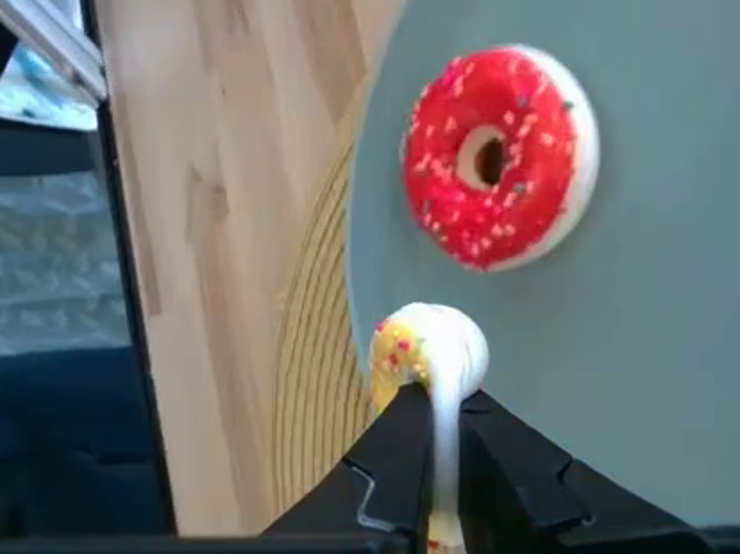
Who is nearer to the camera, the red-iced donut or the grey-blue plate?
the grey-blue plate
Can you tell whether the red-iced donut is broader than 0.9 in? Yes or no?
yes
